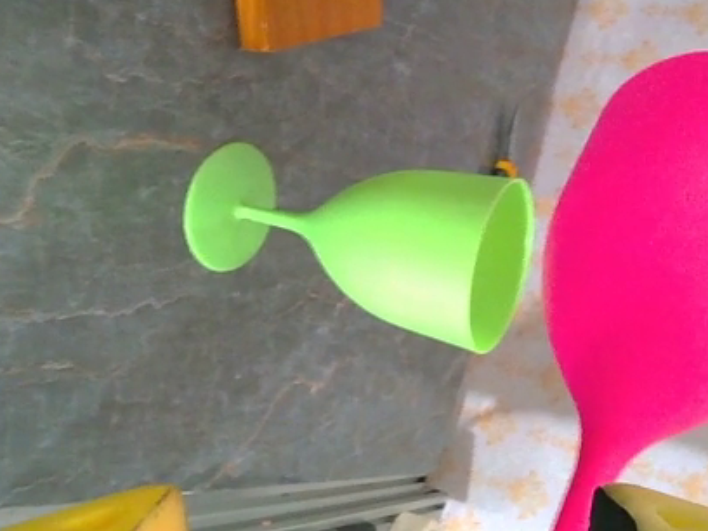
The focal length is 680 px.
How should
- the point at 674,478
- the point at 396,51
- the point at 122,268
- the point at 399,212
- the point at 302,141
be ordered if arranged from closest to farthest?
the point at 399,212 → the point at 122,268 → the point at 302,141 → the point at 396,51 → the point at 674,478

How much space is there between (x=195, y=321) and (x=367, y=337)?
0.213 m

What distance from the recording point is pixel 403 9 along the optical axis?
515 mm

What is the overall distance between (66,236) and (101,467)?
4.99 inches

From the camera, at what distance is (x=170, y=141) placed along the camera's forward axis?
349mm

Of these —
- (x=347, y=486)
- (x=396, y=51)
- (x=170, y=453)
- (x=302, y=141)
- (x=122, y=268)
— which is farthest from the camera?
(x=347, y=486)

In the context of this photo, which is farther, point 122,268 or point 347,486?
point 347,486

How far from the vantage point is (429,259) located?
29.3 centimetres

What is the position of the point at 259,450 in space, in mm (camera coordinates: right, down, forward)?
(-65, 129, 478)

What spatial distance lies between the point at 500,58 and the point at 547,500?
1.693 feet

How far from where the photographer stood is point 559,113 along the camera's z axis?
0.906 m

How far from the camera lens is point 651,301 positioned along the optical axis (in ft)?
0.523

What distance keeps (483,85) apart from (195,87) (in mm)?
394

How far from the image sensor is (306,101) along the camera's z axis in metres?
0.437

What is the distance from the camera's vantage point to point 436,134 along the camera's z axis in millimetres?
609

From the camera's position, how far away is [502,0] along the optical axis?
2.211 ft

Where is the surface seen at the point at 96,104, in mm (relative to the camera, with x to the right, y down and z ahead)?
(-114, -71, 308)

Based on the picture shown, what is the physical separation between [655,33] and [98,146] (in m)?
0.793

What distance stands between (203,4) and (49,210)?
5.15 inches

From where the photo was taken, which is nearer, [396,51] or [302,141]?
[302,141]

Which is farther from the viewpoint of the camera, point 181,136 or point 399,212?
point 181,136

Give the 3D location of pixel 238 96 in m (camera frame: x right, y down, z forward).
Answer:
(-0.064, -0.094, 0.384)

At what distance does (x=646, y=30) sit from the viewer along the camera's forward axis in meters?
0.876
